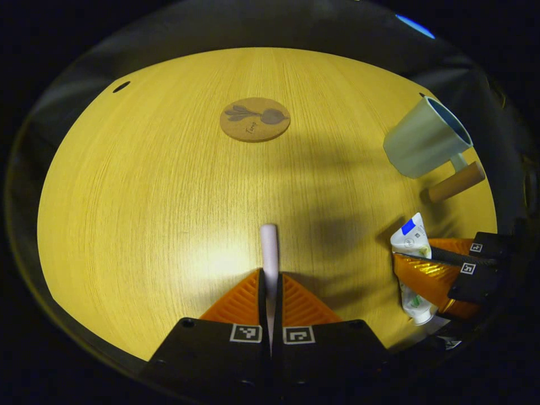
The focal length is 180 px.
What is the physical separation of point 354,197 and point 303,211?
6.3 centimetres

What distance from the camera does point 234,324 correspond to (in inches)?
2.72

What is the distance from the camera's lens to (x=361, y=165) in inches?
7.70

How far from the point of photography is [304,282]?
0.151 m

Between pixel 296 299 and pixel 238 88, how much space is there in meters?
0.305

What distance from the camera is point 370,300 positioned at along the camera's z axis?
0.486 ft

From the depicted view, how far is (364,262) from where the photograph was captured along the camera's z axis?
0.528ft

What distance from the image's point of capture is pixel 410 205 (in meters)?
0.186

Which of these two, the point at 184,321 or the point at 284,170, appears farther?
the point at 284,170

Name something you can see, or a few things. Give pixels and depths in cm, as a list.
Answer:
- coaster [254, 120]: 19.9 cm
- wooden desk [138, 197]: 16.0 cm
- pink toothbrush [268, 247]: 15.0 cm

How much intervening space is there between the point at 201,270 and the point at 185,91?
0.292 m

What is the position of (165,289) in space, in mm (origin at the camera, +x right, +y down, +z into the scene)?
(-103, 97, 135)

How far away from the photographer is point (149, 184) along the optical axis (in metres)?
0.165

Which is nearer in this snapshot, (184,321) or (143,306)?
(184,321)

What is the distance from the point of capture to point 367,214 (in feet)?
0.581

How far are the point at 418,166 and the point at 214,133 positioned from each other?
0.826ft

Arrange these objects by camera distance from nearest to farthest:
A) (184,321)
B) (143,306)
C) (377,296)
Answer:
(184,321), (143,306), (377,296)

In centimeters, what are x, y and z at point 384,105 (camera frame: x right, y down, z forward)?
(22.1, -21.7, 24.8)
